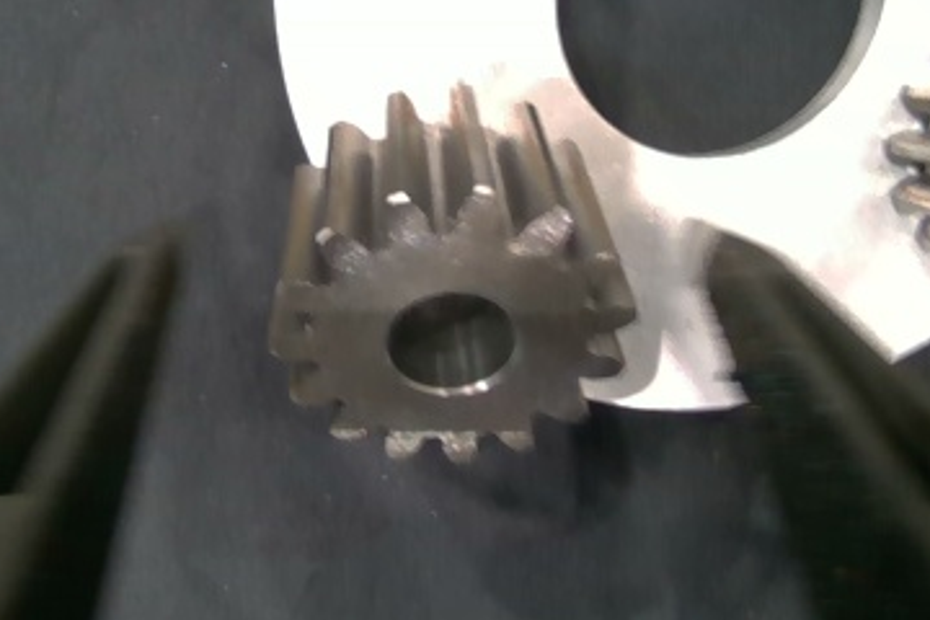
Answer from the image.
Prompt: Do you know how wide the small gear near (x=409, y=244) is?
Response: 0.044 meters

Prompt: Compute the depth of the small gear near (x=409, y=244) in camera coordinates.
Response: 0.099 meters

